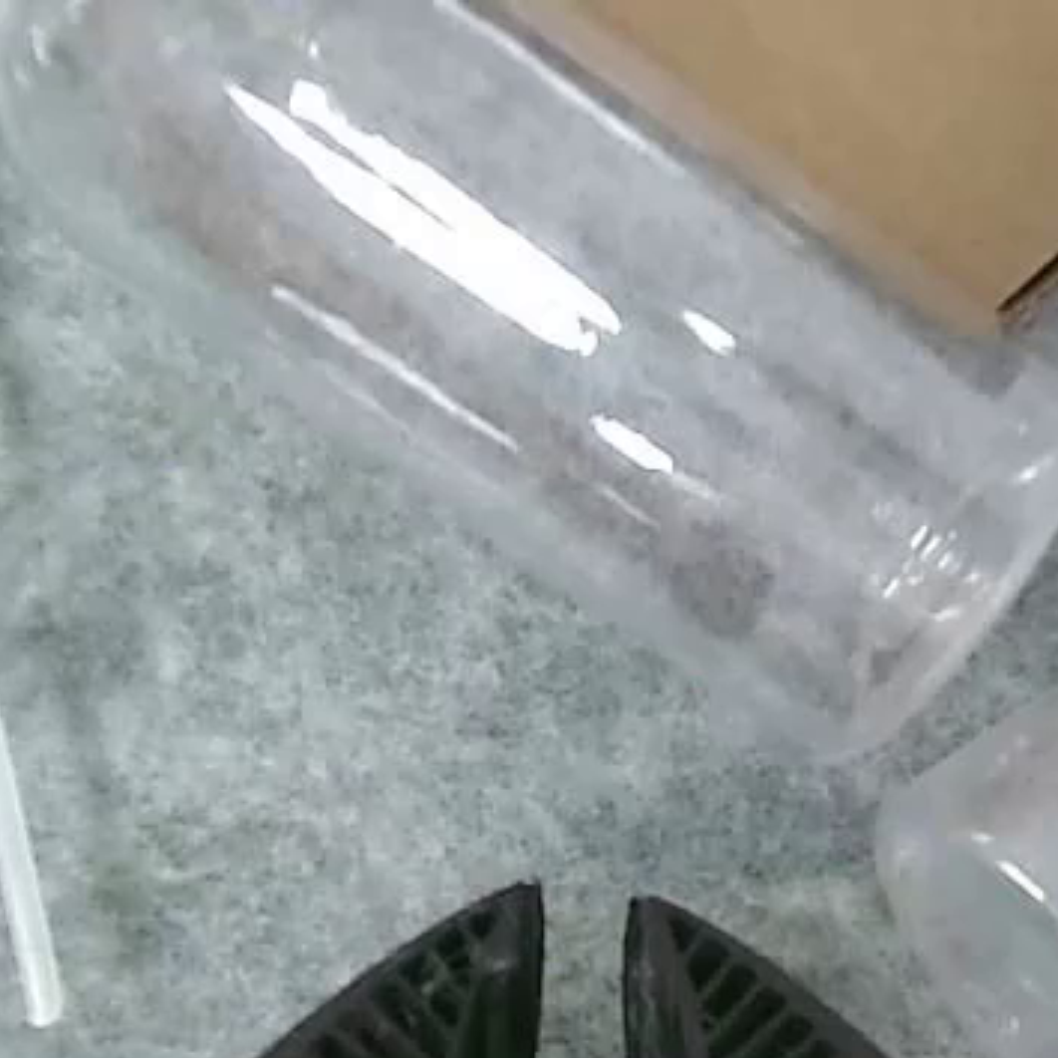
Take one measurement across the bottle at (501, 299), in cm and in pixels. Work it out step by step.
Physical size: about 4.3 cm
Endpoints: (403, 456), (618, 114)
Apparent size = sqrt((618 - 403)^2 + (456 - 114)^2) = 404 px
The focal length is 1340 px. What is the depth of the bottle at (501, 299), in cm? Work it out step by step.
Depth = focal length * physical size / apparent size = 1340 * 4.3 / 404 = 14.3 cm
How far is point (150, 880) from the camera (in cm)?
13.3
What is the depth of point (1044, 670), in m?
0.148
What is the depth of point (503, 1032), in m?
0.113
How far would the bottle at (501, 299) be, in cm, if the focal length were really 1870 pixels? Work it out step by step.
Depth = focal length * physical size / apparent size = 1870 * 4.3 / 404 = 19.9 cm
